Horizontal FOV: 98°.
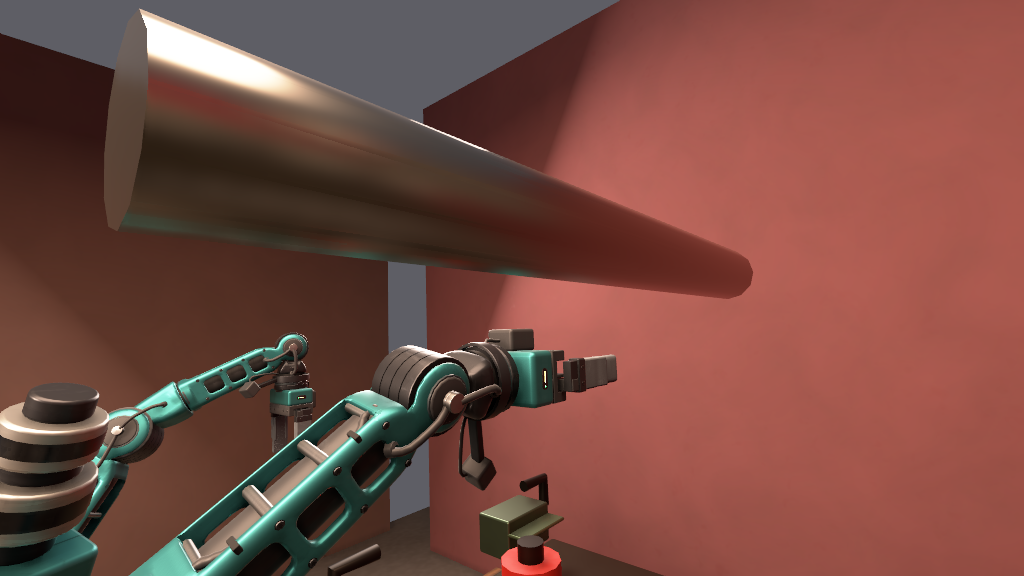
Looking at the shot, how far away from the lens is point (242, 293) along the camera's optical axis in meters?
2.65

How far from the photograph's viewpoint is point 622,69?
2.19 m

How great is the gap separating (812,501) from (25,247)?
11.162 ft

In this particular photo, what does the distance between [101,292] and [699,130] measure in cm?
289.8

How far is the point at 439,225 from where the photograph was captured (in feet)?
0.54

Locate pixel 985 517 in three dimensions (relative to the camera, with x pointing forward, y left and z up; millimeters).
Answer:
(1327, -1398, -678)

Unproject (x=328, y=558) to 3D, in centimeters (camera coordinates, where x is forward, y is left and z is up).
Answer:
(286.0, 116.8, -172.2)

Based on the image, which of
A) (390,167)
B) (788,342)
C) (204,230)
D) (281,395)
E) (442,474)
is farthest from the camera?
(442,474)

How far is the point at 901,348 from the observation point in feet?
4.82

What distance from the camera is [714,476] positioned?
1.82m

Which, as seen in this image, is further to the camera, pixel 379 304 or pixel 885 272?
pixel 379 304

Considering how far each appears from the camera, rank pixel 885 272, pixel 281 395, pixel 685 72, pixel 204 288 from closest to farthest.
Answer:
1. pixel 281 395
2. pixel 885 272
3. pixel 685 72
4. pixel 204 288

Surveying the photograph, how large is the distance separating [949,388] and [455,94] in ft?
9.34

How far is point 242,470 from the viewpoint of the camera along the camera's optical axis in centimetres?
257.2

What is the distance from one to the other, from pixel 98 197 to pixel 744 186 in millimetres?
2992

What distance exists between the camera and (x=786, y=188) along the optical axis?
1.71m

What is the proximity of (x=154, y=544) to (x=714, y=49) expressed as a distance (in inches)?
138.66

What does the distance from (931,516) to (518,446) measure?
1.68 metres

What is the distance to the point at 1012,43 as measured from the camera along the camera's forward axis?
52.75 inches

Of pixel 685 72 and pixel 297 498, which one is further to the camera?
pixel 685 72

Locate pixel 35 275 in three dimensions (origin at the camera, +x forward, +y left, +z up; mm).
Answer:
(2022, 2144, 56)

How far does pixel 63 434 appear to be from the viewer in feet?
1.52

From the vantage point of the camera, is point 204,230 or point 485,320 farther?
point 485,320
